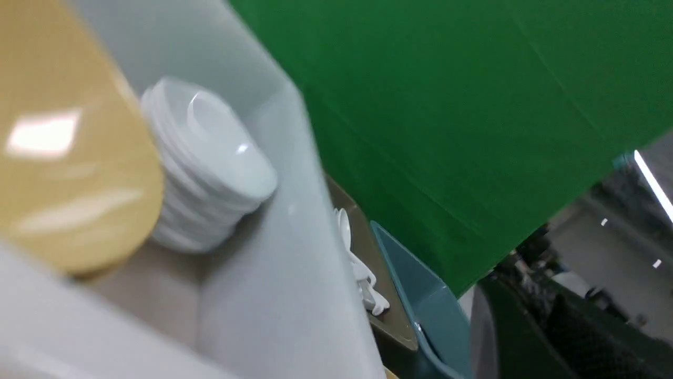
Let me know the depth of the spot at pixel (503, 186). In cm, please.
Approx. 80.7 cm
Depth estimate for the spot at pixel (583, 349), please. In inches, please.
Approx. 3.4 in
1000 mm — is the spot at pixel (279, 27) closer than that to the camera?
Yes
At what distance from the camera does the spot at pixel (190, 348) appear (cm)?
Approx. 39.5 cm
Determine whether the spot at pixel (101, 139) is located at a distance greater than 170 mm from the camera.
Yes
